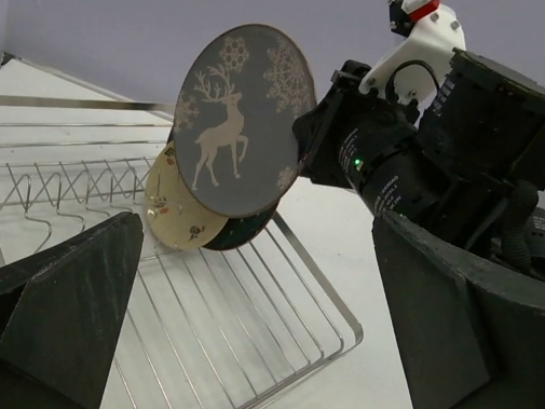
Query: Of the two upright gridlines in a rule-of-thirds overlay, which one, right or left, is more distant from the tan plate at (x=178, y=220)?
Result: Right.
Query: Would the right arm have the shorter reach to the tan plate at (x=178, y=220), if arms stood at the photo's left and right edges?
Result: No.
